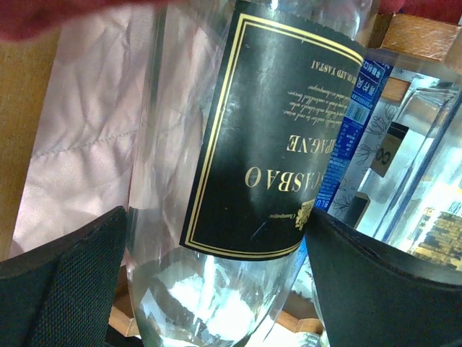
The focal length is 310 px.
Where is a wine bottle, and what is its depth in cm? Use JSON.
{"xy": [255, 63], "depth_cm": 8.7}
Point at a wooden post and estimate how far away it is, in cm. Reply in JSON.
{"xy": [5, 76], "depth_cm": 9.8}
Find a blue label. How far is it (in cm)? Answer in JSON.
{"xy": [375, 74], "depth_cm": 19.7}
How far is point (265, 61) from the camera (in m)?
0.09
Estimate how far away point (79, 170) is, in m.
0.18
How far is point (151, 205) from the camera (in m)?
0.11
